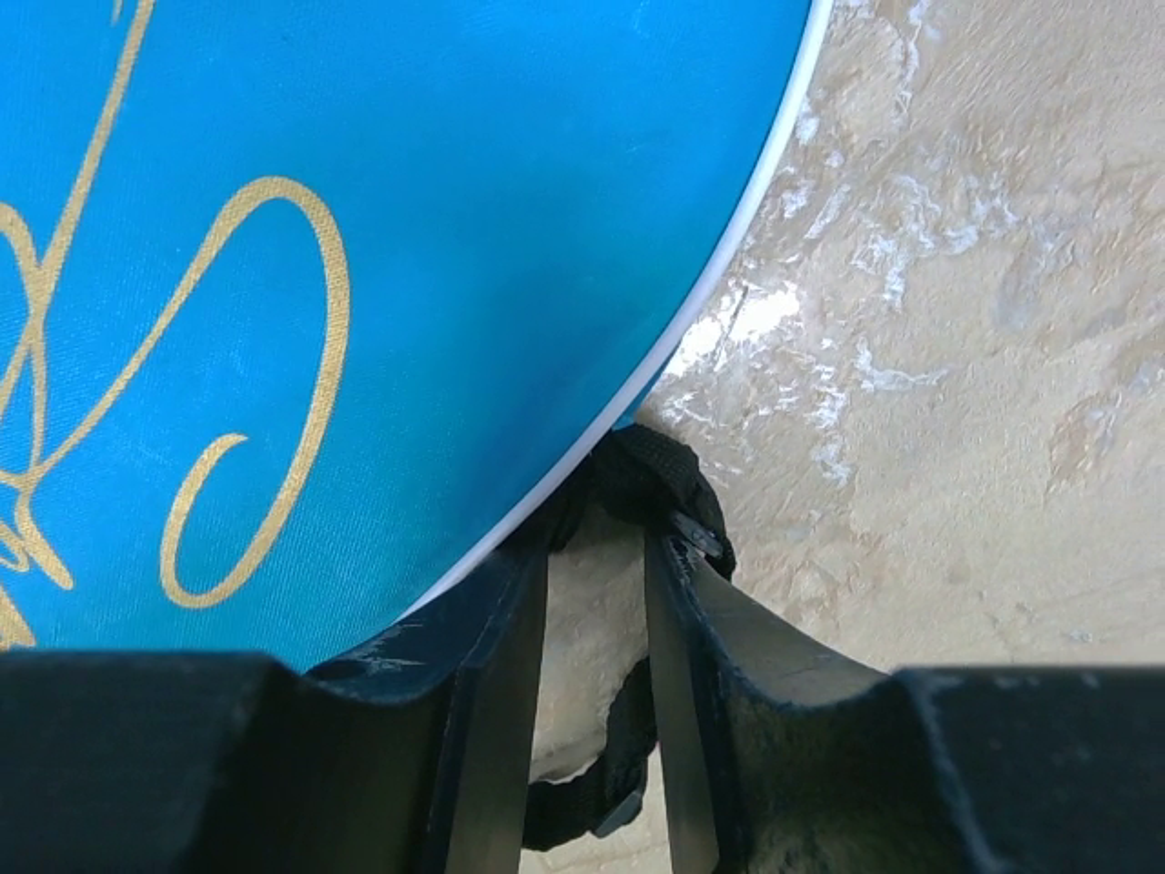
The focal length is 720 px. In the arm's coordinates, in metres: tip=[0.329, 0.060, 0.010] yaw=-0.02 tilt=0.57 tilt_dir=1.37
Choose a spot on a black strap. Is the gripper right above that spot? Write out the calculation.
Black strap: at (645, 477)
Spot straight below the gripper: (589, 529)
Error right in the image ≈ 0.010 m
Error up in the image ≈ 0.014 m
Image right, in the arm's axes = (cos(yaw), sin(yaw)) = (cos(-0.02), sin(-0.02)) = (1.000, -0.020)
Image up, in the arm's axes = (-sin(yaw), cos(yaw)) = (0.020, 1.000)
Move = error right × image right + error up × image up = 0.010 × (1.000, -0.020) + 0.014 × (0.020, 1.000) = (0.010, 0.014) m
Target = tip + move = (0.329, 0.060) + (0.010, 0.014) = (0.339, 0.074) m
Length of the move = √(0.010² + 0.014²) = 0.017 m
Lined up (within 0.02 m)? 0.017 < 0.02, so yes
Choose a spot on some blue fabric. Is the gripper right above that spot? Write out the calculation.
Blue fabric: at (516, 172)
Spot straight below the gripper: (589, 529)
Error right in the image ≈ -0.013 m
Error up in the image ≈ 0.070 m
Image right, in the arm's axes = (cos(yaw), sin(yaw)) = (cos(-0.02), sin(-0.02)) = (1.000, -0.020)
Image up, in the arm's axes = (-sin(yaw), cos(yaw)) = (0.020, 1.000)
Move = error right × image right + error up × image up = -0.013 × (1.000, -0.020) + 0.070 × (0.020, 1.000) = (-0.012, 0.070) m
Target = tip + move = (0.329, 0.060) + (-0.012, 0.070) = (0.317, 0.130) m
Length of the move = √((-0.012)² + 0.070²) = 0.071 m
Lined up (within 0.02 m)? 0.071 ≥ 0.02, so no
